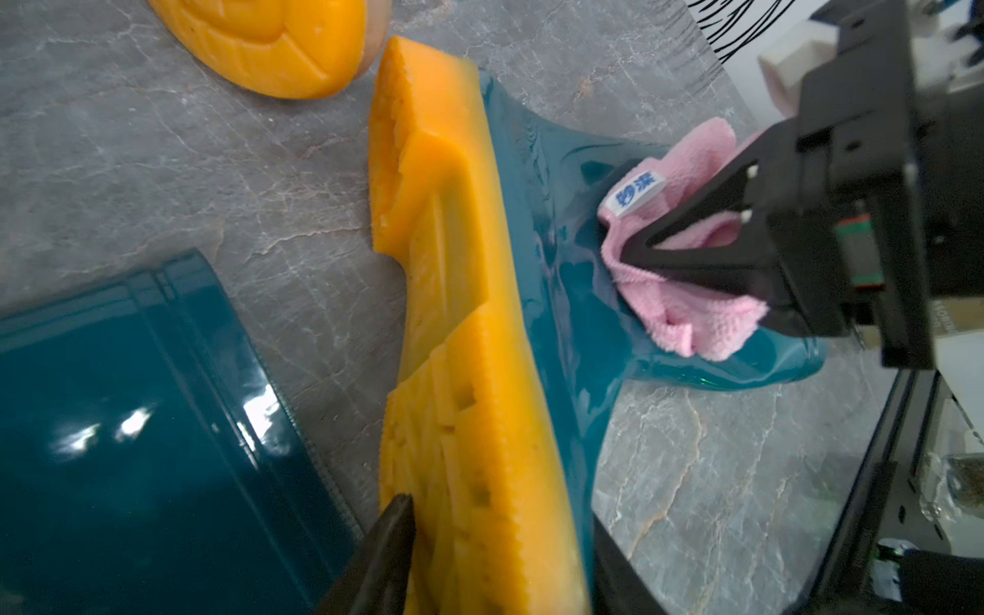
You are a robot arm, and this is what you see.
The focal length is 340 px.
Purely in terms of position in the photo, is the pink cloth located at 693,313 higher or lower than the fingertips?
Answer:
Higher
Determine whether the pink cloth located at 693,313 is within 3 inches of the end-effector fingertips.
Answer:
Nope
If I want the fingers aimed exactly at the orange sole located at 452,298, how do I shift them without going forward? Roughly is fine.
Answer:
Left by 0 inches, up by 2 inches
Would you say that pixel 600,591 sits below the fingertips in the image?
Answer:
Yep
